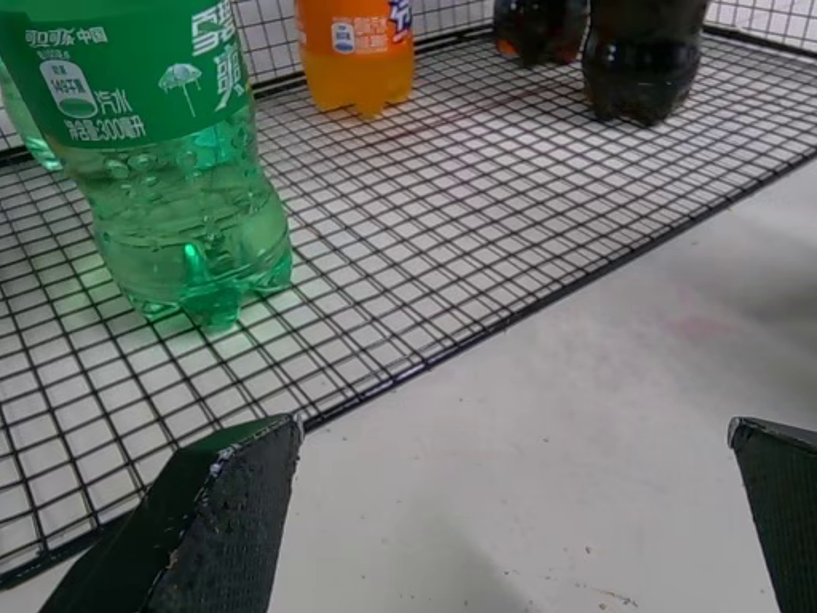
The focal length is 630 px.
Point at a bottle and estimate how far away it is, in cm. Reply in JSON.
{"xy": [134, 87], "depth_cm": 16.1}
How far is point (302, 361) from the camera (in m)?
0.207
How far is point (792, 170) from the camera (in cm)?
29.4
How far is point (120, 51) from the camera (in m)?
0.155
